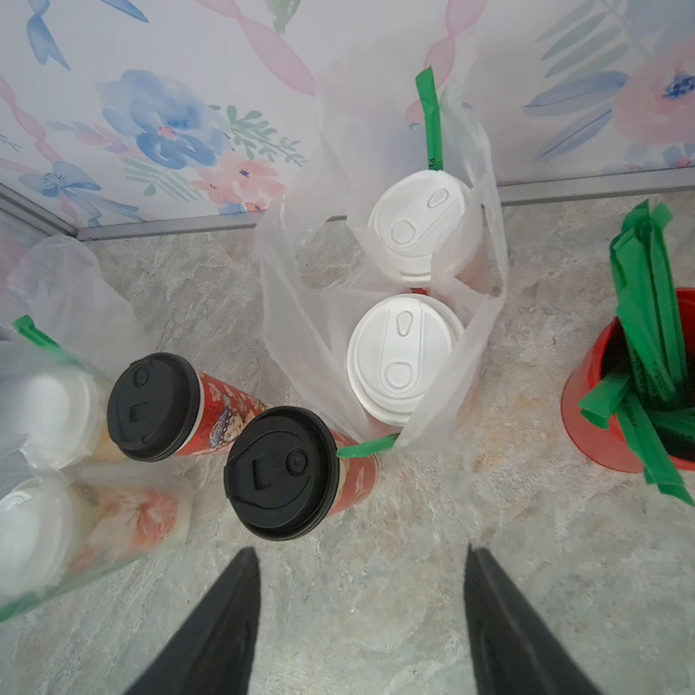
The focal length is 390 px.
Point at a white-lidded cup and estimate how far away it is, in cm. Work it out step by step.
Position in the image: (423, 213)
Edges: (401, 179), (460, 272)
Apparent size = √((460 - 401)² + (272 - 179)²) = 110 px
True size ≈ 8.3 cm
Distance from the camera = focal length · true size / apparent size = 390 · 8.3 / 110 = 29.4 cm
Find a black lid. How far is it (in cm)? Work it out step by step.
Position in the image: (284, 467)
Edges: (239, 436), (328, 510)
Apparent size = √((328 - 239)² + (510 - 436)²) = 116 px
True size ≈ 8.3 cm
Distance from the camera = focal length · true size / apparent size = 390 · 8.3 / 116 = 27.9 cm
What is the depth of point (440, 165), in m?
0.30
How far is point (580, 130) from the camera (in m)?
0.41
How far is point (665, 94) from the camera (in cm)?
36.2
